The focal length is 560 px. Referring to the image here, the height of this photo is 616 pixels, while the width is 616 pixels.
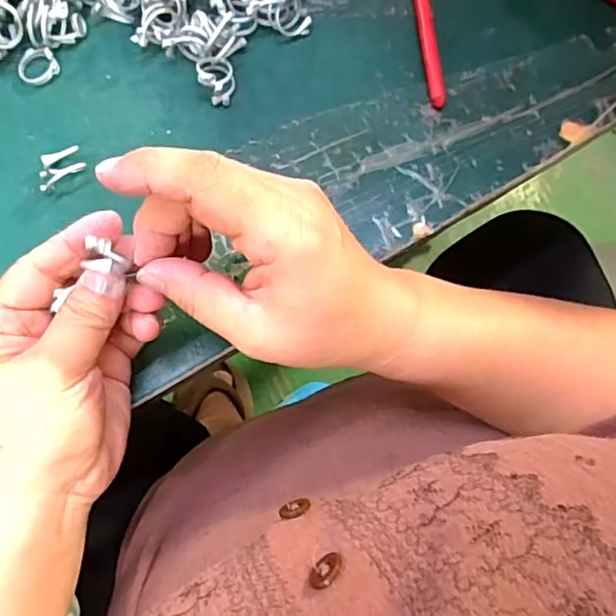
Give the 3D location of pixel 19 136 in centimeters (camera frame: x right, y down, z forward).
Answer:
(-16.1, -9.6, 30.9)

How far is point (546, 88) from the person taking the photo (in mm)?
343

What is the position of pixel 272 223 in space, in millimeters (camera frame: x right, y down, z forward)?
(-12, -28, 190)

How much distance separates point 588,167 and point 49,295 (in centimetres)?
115.1

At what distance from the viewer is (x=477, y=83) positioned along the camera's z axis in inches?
13.40

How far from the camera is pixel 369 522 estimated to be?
0.189m

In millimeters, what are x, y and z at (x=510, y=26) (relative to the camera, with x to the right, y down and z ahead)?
(122, -170, 353)

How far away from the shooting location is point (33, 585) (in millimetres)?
216

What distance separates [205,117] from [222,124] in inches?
0.41

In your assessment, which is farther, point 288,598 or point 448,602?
point 288,598

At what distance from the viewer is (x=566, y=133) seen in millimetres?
338

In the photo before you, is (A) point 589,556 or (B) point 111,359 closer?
(A) point 589,556

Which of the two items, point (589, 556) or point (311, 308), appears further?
point (311, 308)

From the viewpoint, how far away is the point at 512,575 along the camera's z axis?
0.501 ft

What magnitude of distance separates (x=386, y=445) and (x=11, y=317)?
0.186 meters

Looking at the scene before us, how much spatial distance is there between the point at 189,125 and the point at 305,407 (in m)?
0.180

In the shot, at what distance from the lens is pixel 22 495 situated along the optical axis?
0.208 metres

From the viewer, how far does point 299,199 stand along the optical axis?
0.654 ft

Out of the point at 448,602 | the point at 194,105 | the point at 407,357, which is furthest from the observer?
the point at 194,105

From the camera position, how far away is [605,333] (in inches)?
10.52

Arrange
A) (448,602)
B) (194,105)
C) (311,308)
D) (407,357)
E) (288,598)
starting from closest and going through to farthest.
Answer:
1. (448,602)
2. (288,598)
3. (311,308)
4. (407,357)
5. (194,105)

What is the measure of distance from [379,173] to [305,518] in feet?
0.641

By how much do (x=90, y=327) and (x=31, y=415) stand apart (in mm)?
40
